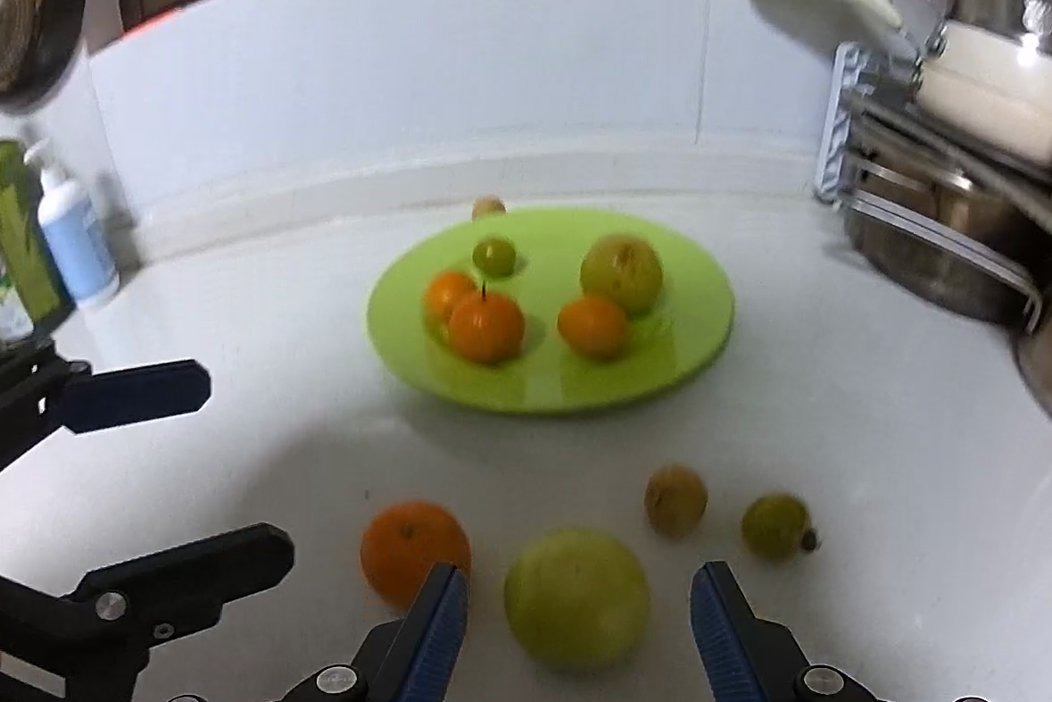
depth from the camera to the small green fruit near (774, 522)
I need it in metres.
Maybe 0.200 metres.
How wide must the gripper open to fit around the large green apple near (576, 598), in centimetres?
Maybe 4.7 centimetres.
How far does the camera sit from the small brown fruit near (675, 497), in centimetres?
Around 20.9 centimetres.
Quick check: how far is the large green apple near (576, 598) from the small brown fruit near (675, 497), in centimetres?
Estimated: 6.6 centimetres.
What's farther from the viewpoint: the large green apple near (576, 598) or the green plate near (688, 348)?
I'd go with the green plate.
